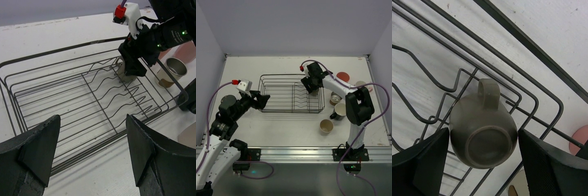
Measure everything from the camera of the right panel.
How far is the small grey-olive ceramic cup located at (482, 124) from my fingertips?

Approx. 35 mm.

